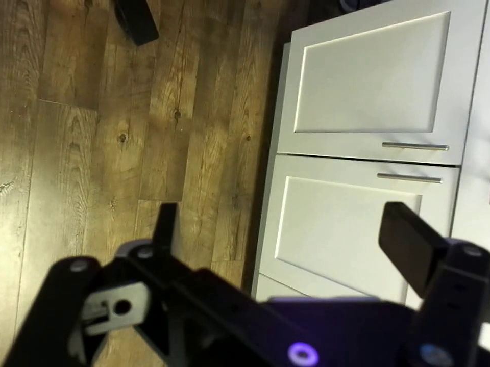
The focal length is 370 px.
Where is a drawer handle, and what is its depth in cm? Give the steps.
Pixel: (433, 180)
Edge pixels: (377, 175), (442, 180)
Apparent span = √((442 - 377)² + (180 - 175)²) = 65 px
Real span ≈ 15.3 cm
Depth = focal length · real span / apparent span = 370 · 15.3 / 65 = 87.1 cm
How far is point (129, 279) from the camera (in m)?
0.111
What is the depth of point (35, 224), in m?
1.012
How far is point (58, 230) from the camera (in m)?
1.046
